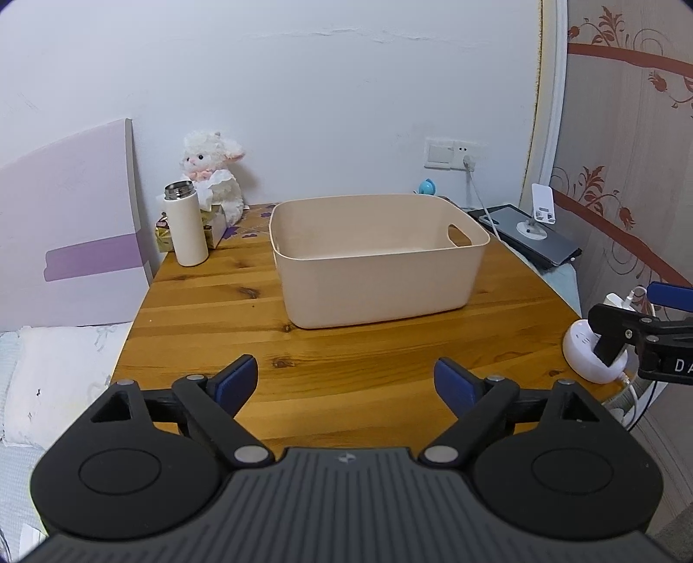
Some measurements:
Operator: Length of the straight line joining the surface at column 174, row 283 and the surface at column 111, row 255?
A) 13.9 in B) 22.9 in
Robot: A
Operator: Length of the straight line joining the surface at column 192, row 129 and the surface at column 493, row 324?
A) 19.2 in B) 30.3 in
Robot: B
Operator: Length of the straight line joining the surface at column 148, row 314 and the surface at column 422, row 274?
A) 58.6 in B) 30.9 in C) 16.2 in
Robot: C
